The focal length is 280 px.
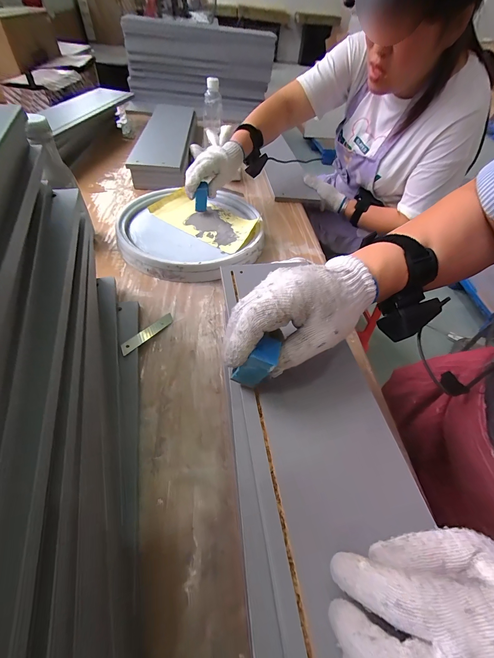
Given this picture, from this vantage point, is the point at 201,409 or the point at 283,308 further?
the point at 201,409

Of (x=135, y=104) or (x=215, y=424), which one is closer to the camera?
(x=215, y=424)

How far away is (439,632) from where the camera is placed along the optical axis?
13.5 centimetres

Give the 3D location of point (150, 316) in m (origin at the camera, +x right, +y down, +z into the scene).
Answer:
(-0.155, -0.020, 0.445)

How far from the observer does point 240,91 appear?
1264 millimetres

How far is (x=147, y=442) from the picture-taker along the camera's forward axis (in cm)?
31.9

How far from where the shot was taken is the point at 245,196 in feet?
2.48

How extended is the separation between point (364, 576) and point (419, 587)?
28 mm

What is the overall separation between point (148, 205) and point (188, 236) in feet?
0.51

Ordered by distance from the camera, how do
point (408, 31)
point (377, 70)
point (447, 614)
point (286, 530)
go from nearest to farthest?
point (447, 614)
point (286, 530)
point (408, 31)
point (377, 70)

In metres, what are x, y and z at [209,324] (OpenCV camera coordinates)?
(-0.060, -0.007, 0.441)

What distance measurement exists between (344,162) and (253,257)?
48.9 cm

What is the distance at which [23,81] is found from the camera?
906 millimetres

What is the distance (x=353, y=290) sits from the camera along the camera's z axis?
235 mm

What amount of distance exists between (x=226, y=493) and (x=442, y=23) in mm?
790

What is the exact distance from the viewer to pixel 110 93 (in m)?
1.20

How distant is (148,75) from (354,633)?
179.4cm

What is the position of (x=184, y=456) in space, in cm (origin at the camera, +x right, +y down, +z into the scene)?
(-7.1, 14.5, 31.5)

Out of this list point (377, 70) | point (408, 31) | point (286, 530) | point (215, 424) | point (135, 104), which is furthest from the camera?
point (135, 104)

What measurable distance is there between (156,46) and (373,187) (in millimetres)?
1177

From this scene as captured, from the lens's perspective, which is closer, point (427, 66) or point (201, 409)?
point (201, 409)

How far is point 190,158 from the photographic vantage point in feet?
2.76

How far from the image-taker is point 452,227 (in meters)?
0.27
